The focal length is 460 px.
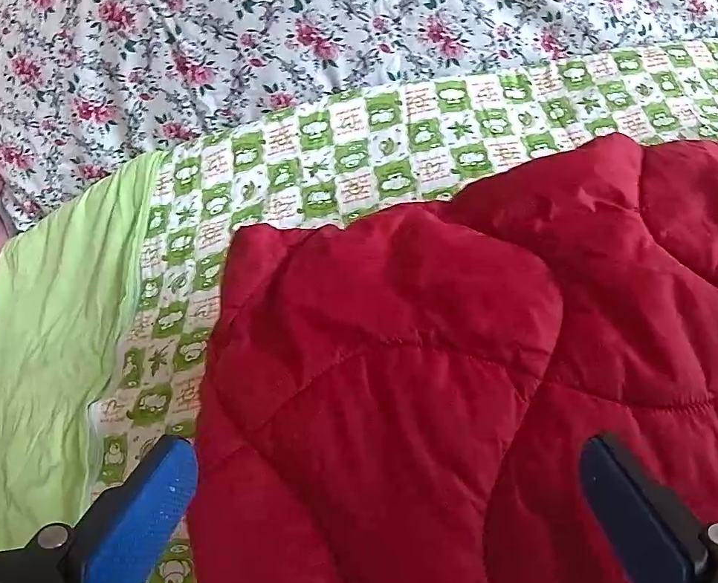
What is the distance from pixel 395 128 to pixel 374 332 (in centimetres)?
32.5

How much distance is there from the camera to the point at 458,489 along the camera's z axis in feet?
0.547

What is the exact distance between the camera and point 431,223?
28.1 centimetres

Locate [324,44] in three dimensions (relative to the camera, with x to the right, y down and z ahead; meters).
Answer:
(-0.042, -0.278, 0.461)

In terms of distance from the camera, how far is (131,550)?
73 mm

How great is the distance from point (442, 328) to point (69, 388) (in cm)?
39.3

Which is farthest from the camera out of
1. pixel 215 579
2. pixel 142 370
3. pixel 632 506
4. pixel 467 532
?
pixel 142 370

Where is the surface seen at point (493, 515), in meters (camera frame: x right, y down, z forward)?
(0.051, 0.087, 0.157)

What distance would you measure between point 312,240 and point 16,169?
0.498 meters

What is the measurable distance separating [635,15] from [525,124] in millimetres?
247

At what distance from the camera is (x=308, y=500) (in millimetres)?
186

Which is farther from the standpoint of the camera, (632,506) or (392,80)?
(392,80)

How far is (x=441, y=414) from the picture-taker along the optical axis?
0.188 m

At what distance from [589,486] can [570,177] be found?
0.703ft

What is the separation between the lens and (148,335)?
41.3 cm

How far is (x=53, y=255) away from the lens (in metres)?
0.517

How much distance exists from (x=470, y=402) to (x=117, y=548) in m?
0.151

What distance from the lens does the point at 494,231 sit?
26.7 cm

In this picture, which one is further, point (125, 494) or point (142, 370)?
point (142, 370)

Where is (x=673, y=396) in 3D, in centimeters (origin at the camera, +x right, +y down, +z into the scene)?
(13.0, 4.3, 15.4)

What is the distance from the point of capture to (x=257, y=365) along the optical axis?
0.792 ft

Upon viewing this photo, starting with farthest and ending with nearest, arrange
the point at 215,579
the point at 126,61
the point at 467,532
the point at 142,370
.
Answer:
the point at 126,61, the point at 142,370, the point at 215,579, the point at 467,532
